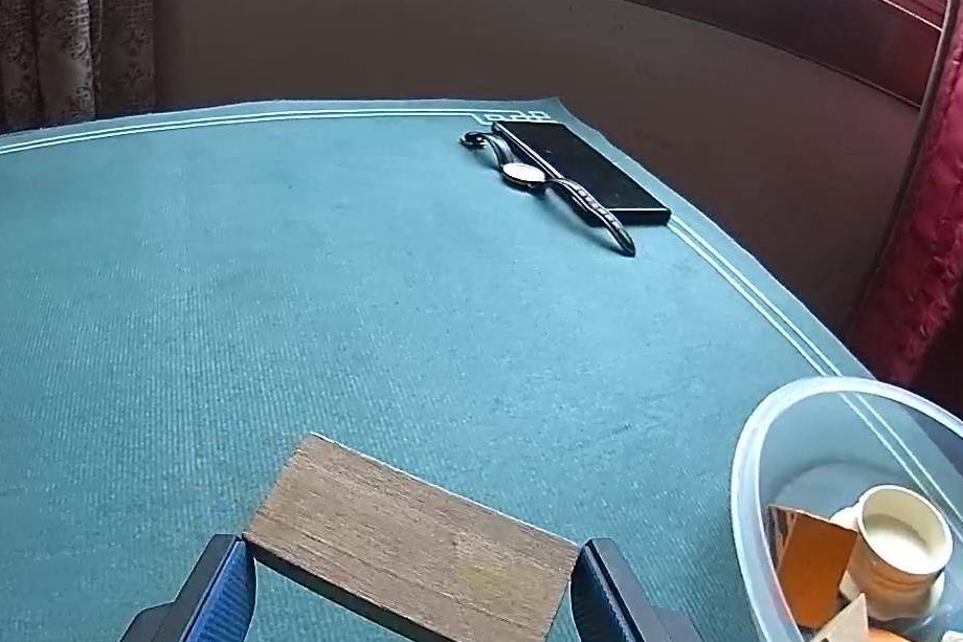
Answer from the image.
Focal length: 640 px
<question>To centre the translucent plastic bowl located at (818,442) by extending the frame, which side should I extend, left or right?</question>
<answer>right</answer>
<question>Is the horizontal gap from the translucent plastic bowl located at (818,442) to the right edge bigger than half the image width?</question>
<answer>no</answer>
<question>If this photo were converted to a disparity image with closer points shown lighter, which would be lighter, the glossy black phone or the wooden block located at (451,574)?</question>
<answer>the wooden block</answer>
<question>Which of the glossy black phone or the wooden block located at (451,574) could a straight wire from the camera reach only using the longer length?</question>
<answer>the glossy black phone</answer>
